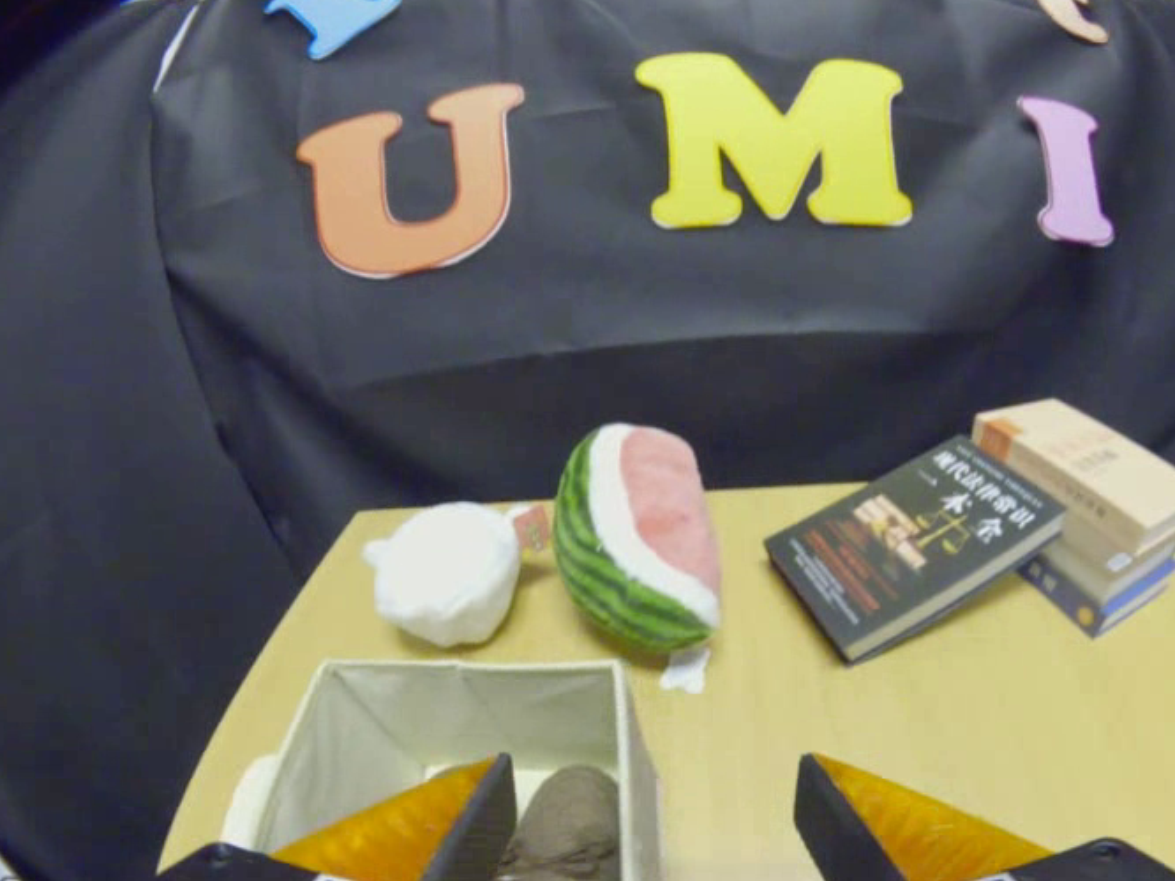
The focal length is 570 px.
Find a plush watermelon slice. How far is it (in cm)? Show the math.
Position in the image: (636, 542)
Opposite edges: (554, 538), (715, 538)
Apparent size = 715 - 554 = 161 px
Actual size ≈ 13.7 cm
Depth = focal length · actual size / apparent size = 570 · 13.7 / 161 = 48.5 cm
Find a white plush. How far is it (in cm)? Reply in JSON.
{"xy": [449, 560], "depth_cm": 47.0}
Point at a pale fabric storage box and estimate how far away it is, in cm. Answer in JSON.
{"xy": [401, 719], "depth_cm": 33.2}
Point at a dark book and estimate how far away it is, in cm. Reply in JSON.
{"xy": [950, 521], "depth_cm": 50.1}
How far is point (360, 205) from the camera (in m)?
0.57
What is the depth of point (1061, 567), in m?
0.48
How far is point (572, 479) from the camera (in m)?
0.52
